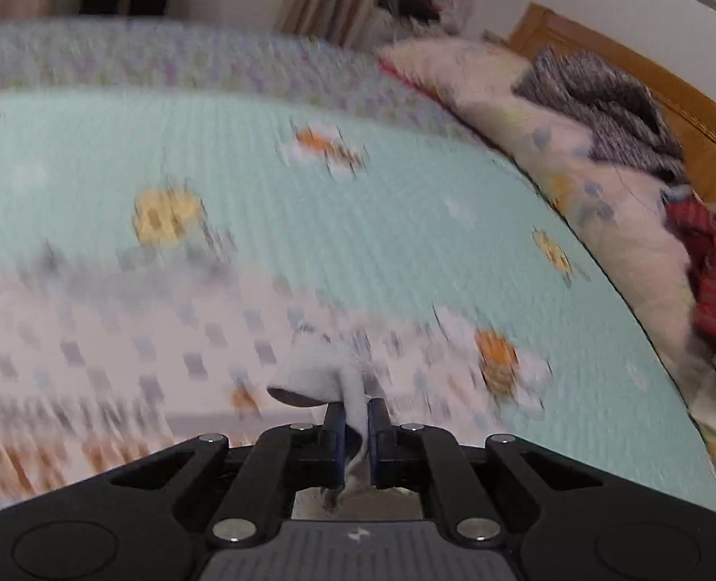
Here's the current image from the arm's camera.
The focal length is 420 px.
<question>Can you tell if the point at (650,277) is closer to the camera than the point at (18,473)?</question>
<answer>No</answer>
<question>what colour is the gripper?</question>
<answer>The gripper is mostly black.</answer>
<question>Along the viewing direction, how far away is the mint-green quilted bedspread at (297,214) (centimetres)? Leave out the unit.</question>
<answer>45.4</answer>
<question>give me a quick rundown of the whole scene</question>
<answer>A black gripper at the bottom of the frame is holding or touching a bit of pale fabric over a bed. The bed has a mint-green cover with cartoon bug-like prints, and a pale printed section lies nearer the gripper. A floral pillow or folded bedding, a dark grey knitted-looking cloth and something red sit along the right by a wooden headboard.</answer>
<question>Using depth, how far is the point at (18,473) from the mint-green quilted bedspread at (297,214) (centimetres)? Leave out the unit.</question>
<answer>37.0</answer>
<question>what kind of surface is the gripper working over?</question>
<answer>A bed with patterned covers</answer>
